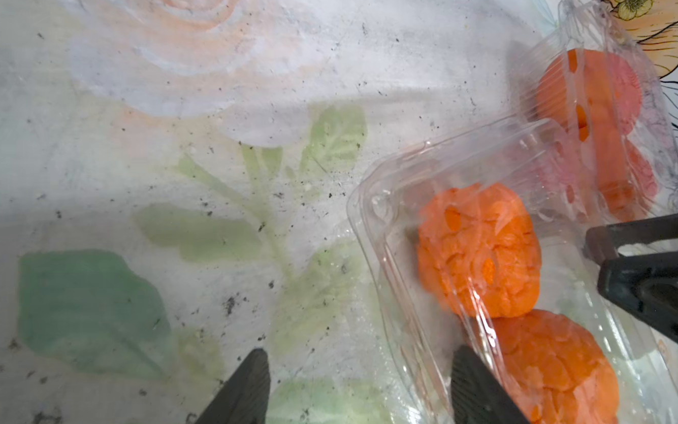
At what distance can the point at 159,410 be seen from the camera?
0.120 metres

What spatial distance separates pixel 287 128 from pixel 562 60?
20.1 cm

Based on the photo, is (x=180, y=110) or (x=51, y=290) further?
(x=180, y=110)

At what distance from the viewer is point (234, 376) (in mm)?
89

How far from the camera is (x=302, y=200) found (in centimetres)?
15.6

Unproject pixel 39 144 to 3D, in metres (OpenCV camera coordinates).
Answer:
(-0.095, -0.021, 0.115)

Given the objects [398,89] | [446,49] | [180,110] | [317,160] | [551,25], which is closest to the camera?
[180,110]

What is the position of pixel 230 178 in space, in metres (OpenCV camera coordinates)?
(-0.044, -0.014, 0.142)

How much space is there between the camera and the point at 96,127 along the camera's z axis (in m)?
0.123

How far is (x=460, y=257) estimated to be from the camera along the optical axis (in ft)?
0.522

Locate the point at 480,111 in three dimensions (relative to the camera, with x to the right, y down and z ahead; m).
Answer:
(0.103, -0.069, 0.237)

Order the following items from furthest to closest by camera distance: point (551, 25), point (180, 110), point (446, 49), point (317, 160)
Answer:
1. point (551, 25)
2. point (446, 49)
3. point (317, 160)
4. point (180, 110)

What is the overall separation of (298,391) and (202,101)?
11.5 cm

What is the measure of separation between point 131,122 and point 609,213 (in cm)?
24.0

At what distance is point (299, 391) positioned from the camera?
5.60 inches

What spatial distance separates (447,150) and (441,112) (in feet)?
0.080

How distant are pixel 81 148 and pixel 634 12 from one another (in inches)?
26.93

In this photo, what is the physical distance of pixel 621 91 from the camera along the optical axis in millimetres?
231

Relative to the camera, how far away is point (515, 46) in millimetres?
284

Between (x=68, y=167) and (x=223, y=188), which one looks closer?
(x=68, y=167)

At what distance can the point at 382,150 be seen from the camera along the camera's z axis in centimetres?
18.5

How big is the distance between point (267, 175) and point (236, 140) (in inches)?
0.74

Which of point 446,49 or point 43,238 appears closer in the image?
point 43,238
